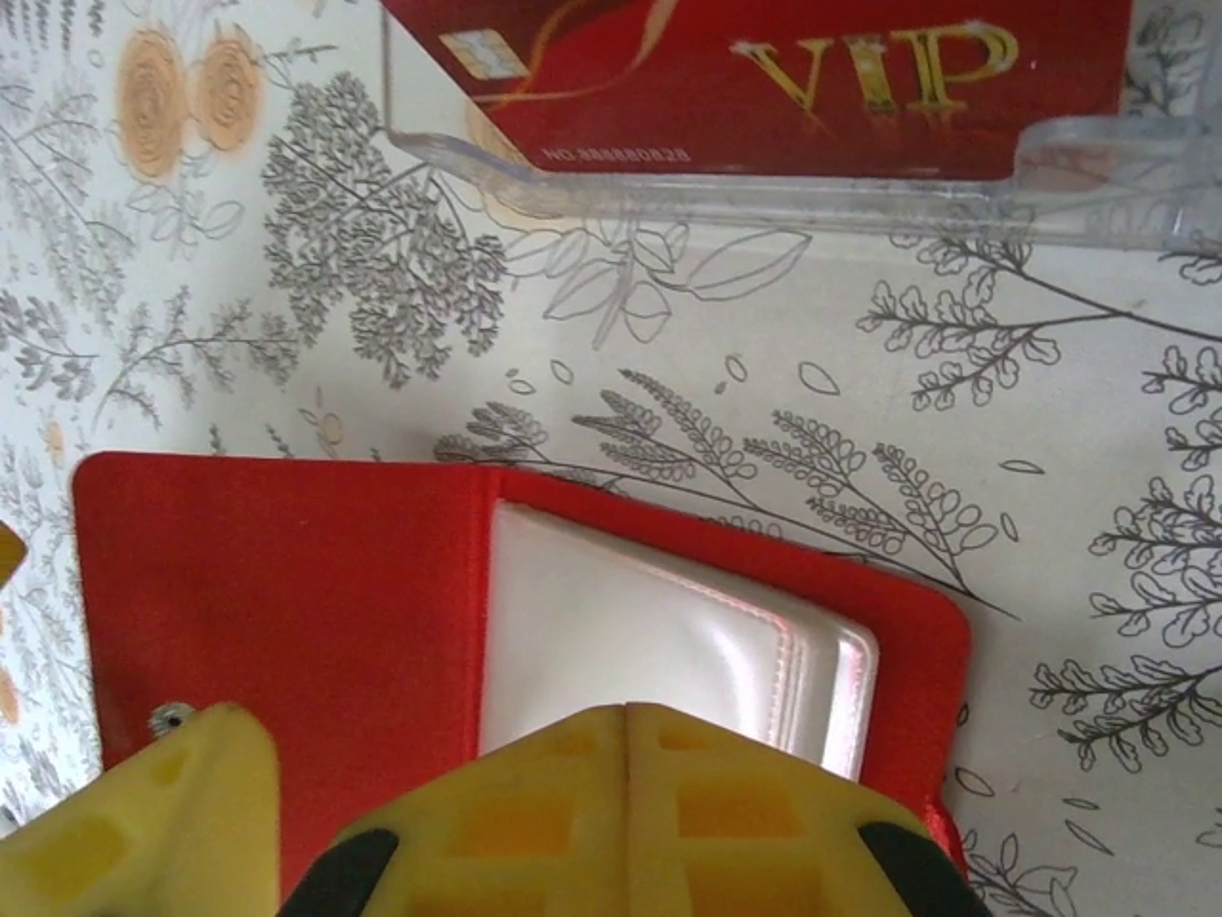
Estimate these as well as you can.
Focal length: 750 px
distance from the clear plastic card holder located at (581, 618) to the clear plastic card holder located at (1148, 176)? 10.0 centimeters
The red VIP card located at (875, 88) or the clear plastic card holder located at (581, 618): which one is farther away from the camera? the clear plastic card holder
